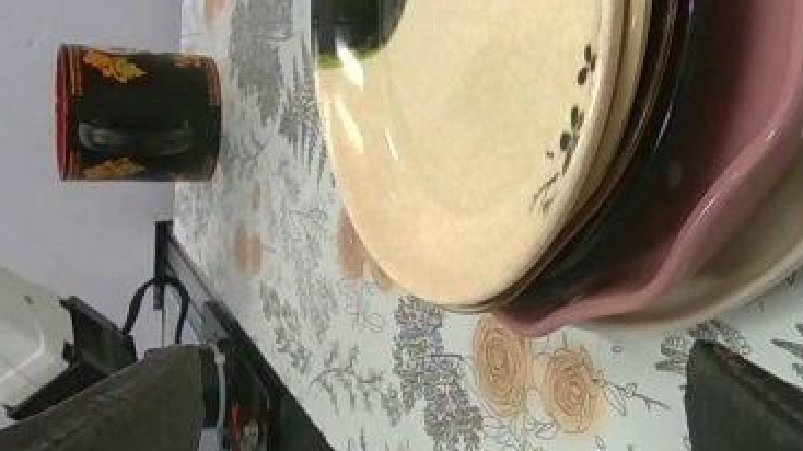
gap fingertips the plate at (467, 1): 0.116 m.
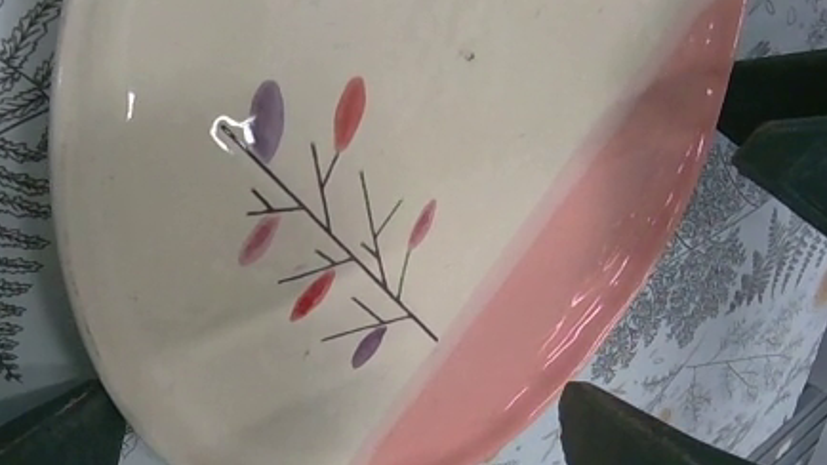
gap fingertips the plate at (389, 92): 0.064 m.
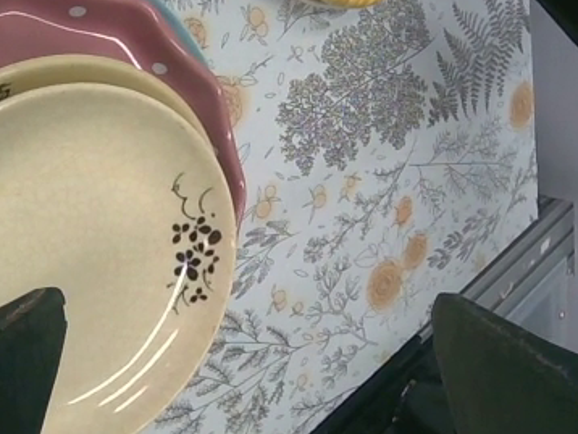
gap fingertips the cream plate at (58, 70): 0.111 m.
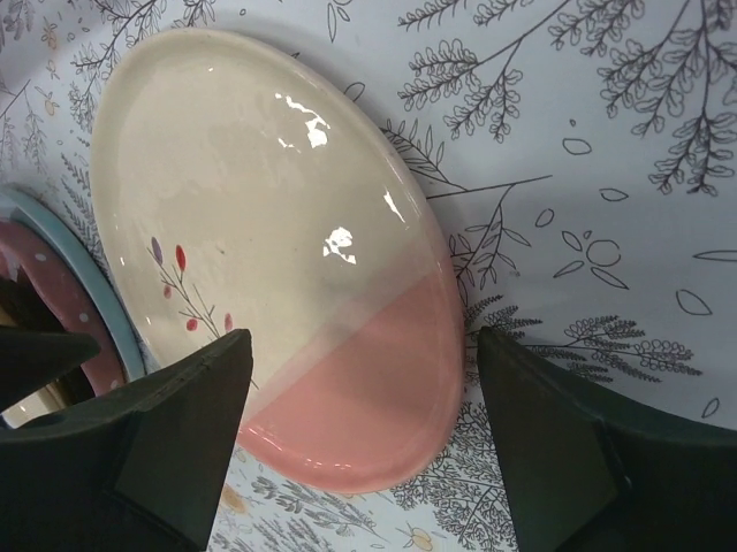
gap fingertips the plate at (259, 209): 0.067 m.
